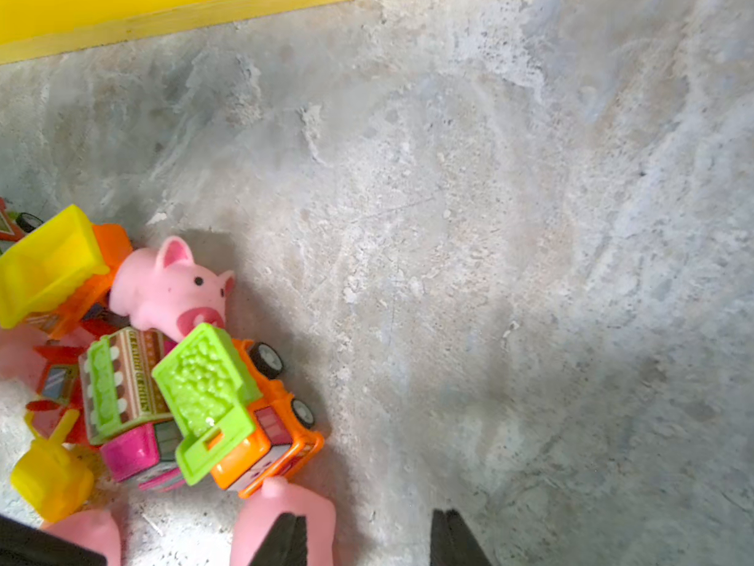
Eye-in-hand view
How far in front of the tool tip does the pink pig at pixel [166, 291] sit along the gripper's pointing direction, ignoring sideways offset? The pink pig at pixel [166, 291] is 5.8 cm ahead.
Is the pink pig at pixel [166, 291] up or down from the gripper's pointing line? In the tool frame, the vertical direction toward the pink pig at pixel [166, 291] is up.
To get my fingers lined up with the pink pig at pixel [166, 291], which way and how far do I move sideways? Best guess: 6.4 cm to the left.
